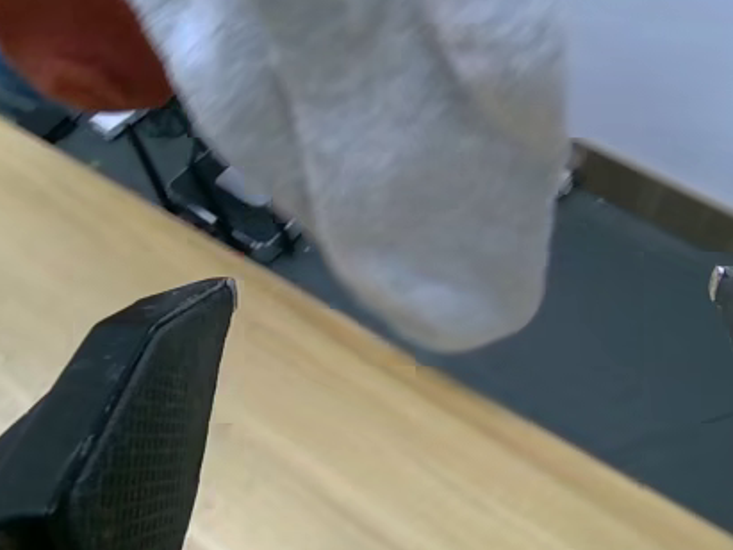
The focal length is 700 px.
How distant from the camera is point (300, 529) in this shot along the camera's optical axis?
302 mm

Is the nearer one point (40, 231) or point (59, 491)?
point (59, 491)

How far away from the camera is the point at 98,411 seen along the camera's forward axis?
6.8 cm

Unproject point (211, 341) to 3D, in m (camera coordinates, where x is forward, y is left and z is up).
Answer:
(0.099, 0.021, -0.009)

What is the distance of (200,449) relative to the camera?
0.097 meters

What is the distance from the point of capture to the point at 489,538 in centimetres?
28.7

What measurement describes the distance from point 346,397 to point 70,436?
270 mm

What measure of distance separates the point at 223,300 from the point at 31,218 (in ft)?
1.209

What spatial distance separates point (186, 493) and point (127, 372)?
0.024 meters

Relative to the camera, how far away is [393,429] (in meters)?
0.320

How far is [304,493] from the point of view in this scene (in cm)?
31.0

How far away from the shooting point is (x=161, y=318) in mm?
84

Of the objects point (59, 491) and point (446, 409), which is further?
point (446, 409)

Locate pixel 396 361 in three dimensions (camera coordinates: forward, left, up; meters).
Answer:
(0.335, -0.015, -0.040)

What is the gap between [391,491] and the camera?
30.4cm

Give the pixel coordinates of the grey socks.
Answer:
[380, 83]
